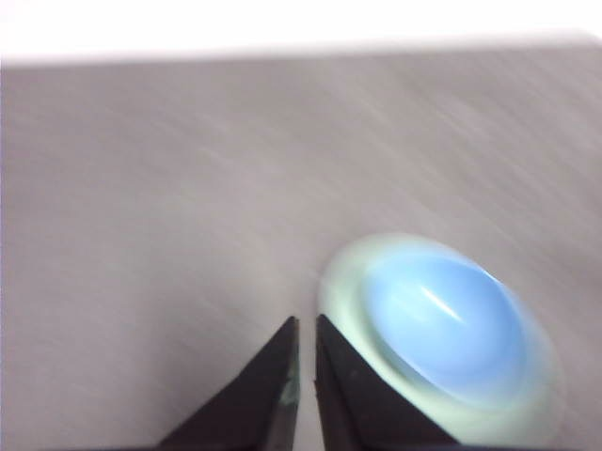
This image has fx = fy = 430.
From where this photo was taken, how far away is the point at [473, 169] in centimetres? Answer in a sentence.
Measured from the camera, the point at [473, 169] is 61.4 cm away.
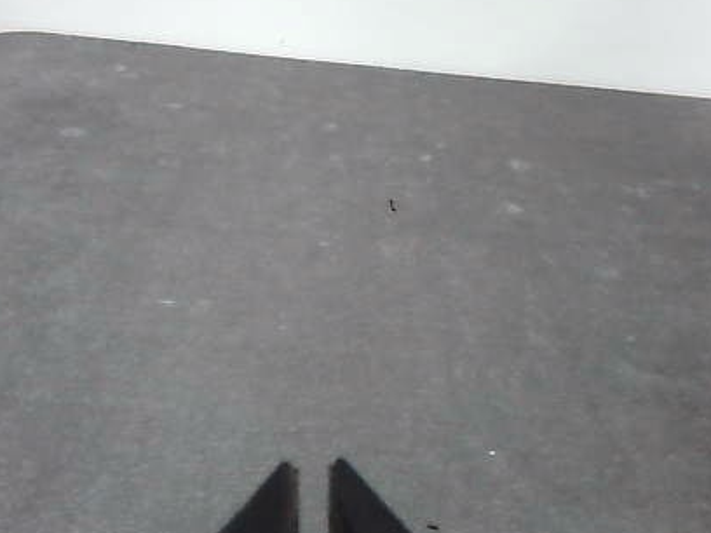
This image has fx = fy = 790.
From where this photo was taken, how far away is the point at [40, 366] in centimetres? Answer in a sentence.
Measured from the camera, the point at [40, 366] is 31.1 cm away.
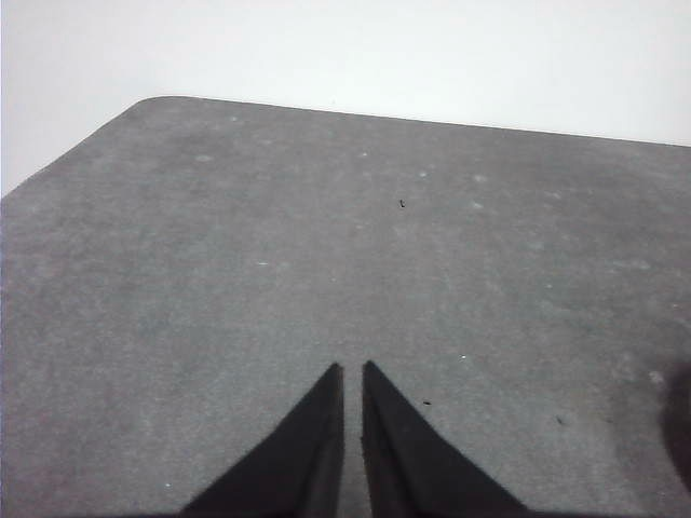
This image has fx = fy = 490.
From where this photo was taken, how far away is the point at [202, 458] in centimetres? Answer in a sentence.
Measured from the camera, the point at [202, 458] is 22.9 cm away.
